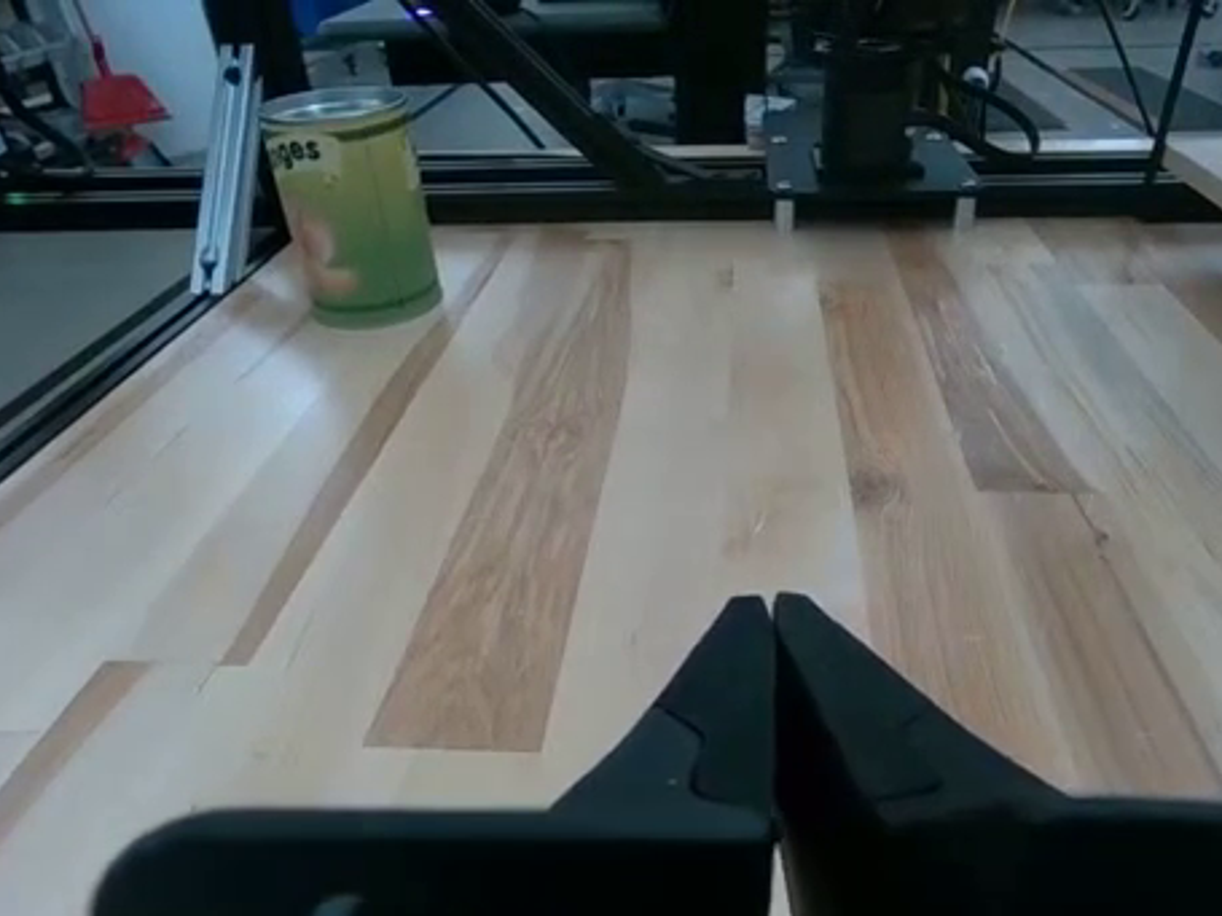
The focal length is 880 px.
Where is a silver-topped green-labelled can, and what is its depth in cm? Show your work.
Location: (337, 146)
Edge pixels: (330, 90), (372, 326)
Span in pixels = √((372 - 330)² + (326 - 90)²) = 240 px
Real span ≈ 10.9 cm
Distance = focal length · real span / span in pixels = 880 · 10.9 / 240 = 40.0 cm
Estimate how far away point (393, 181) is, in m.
0.406
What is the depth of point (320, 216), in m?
0.404
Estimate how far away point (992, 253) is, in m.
0.491
